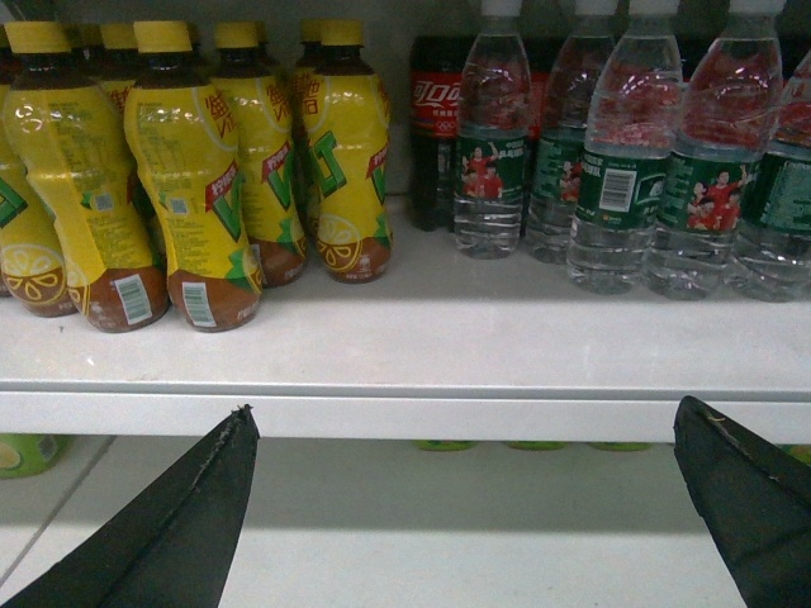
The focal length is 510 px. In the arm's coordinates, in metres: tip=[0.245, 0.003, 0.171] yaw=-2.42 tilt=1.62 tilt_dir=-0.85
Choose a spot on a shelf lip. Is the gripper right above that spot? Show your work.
Shelf lip: pixel (406, 413)
Spot straight below the gripper: below the image
Error right in the image ≈ -0.016 m
Error up in the image ≈ 0.185 m
Image right, in the arm's axes = (cos(yaw), sin(yaw)) = (cos(-2.42), sin(-2.42)) = (-0.751, -0.661)
Image up, in the arm's axes = (-sin(yaw), cos(yaw)) = (0.661, -0.751)
Move = error right · image right + error up · image up = -0.016 · (-0.751, -0.661) + 0.185 · (0.661, -0.751) = (0.134, -0.128) m
Goal = tip + move = (0.245, 0.003) + (0.134, -0.128) = (0.379, -0.125) m
Distance to move = √(0.134² + (-0.128)²) = 0.185 m
Lined up (within 0.02 m)? 0.185 ≥ 0.02, so no
